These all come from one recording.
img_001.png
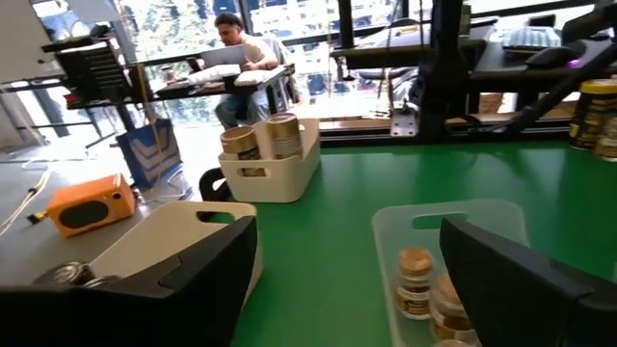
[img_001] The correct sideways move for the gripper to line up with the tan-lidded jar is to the right.
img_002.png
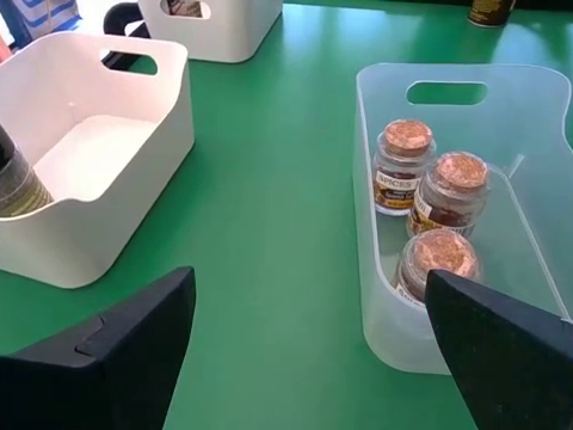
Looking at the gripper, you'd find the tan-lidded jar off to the right in this shot.
